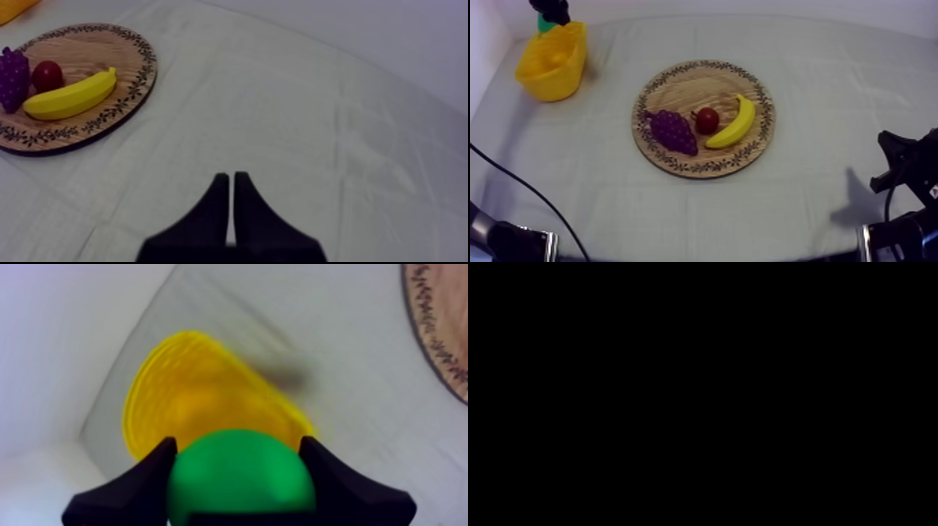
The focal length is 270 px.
Assess if the point at (x=9, y=436) is at a larger distance from the camera than the point at (x=441, y=436).
Yes
Assess if the yellow basket at (x=182, y=397) is at a larger distance from the camera than the point at (x=362, y=385).
Yes
Assess if the point at (x=68, y=464) is at a larger distance from the camera than the point at (x=270, y=420).
Yes
Assess if the point at (x=131, y=324) is at a larger distance from the camera than the point at (x=309, y=416).
Yes
